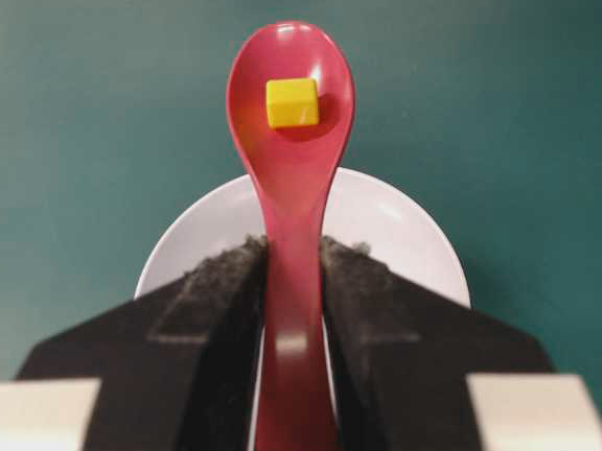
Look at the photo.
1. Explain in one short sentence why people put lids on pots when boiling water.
A lid traps heat so the water boils faster.
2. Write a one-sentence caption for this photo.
A robot gripper holds a red spoon carrying a small yellow cube above a white dish.
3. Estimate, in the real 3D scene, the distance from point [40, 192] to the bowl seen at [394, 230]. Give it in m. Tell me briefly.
Somewhere around 0.232 m.
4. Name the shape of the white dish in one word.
Round
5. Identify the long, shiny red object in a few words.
A red spoon
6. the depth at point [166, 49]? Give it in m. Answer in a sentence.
The depth is 0.485 m.
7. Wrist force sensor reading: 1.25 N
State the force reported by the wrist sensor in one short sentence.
The wrist sensor reports a force of 1.25 N.
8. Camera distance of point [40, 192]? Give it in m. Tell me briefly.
0.430 m, roughly.
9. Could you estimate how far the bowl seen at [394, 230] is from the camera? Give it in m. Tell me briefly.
Roughly 0.337 m from the viewpoint.
